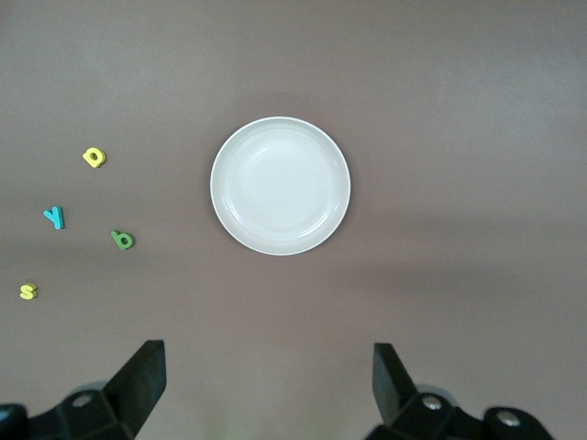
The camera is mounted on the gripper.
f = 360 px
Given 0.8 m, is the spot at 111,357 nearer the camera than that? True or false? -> True
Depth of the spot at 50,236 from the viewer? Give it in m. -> 0.548 m
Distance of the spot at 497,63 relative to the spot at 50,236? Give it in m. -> 0.705 m
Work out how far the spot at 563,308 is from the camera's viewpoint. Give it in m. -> 0.568 m
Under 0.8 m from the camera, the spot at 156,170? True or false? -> True
